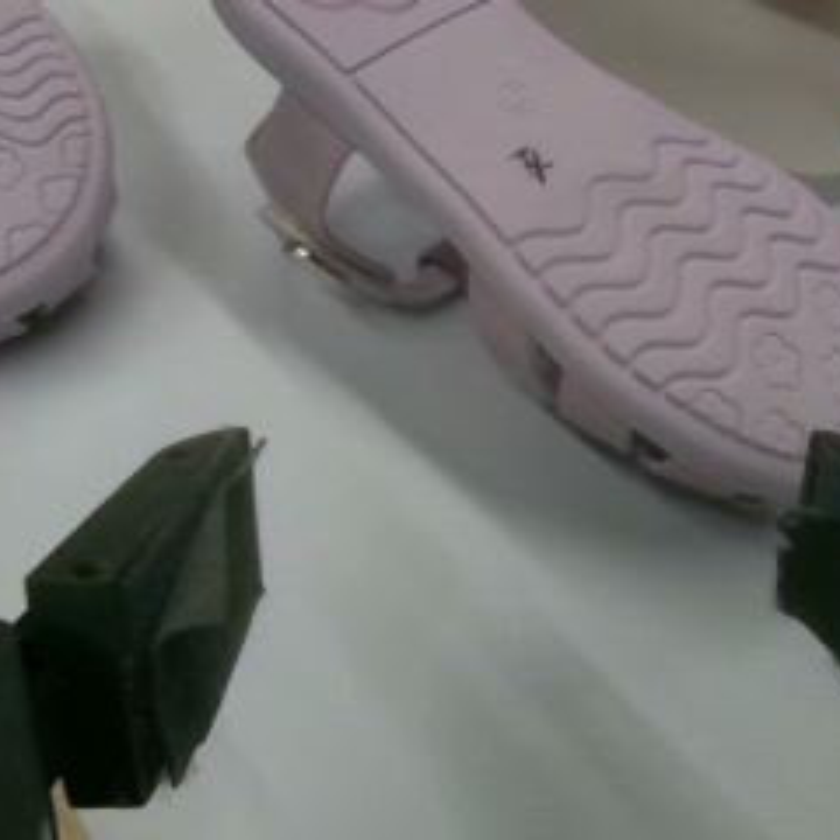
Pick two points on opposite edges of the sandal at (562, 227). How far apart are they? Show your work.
Actual size: about 6.0 cm
Edge pixels: (491, 346), (644, 94)
Apparent size = sqrt((644 - 491)^2 + (346 - 94)^2) = 295 px
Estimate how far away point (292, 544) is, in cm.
15.8
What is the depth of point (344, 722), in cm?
13.7
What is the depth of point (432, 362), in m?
0.19
